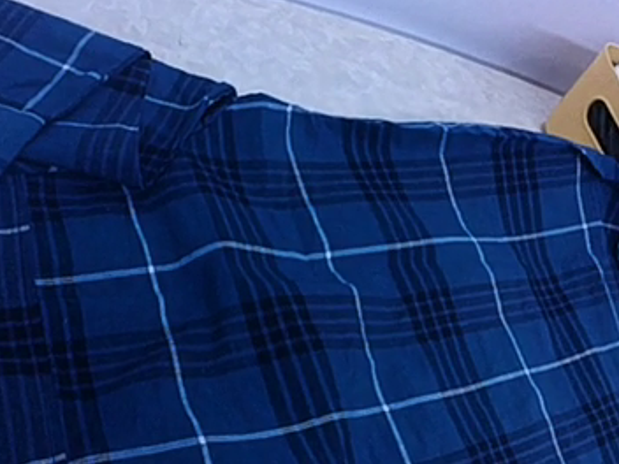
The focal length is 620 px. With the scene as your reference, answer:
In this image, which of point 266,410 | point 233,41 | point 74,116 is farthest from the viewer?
point 233,41

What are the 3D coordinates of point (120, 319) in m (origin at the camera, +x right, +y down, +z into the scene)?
(-0.096, 0.043, 0.303)

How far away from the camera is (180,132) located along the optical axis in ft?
1.207

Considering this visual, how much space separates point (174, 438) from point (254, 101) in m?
0.221

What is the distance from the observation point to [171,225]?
0.344m

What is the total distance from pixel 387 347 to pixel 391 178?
0.444 ft

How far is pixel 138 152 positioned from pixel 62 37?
10.7cm

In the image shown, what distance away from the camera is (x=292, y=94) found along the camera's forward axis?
18.48 inches

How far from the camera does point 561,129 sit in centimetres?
59.5

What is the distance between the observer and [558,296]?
461 mm

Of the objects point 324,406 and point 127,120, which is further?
point 127,120

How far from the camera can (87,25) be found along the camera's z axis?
0.415 m

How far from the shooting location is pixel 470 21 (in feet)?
2.078

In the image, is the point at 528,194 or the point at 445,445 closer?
the point at 445,445

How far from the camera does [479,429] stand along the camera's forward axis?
0.362 meters

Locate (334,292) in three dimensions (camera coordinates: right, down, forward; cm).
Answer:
(1.5, 3.5, 36.2)

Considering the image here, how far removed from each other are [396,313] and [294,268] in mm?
76

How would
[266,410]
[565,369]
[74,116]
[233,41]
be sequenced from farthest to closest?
[233,41]
[565,369]
[74,116]
[266,410]

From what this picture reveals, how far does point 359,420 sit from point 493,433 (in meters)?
0.098

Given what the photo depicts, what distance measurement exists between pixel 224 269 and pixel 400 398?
0.415 feet

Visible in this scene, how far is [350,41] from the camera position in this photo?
0.551 meters

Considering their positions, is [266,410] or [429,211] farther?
[429,211]

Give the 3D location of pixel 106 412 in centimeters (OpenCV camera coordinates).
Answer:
(-9.3, 8.0, 26.5)
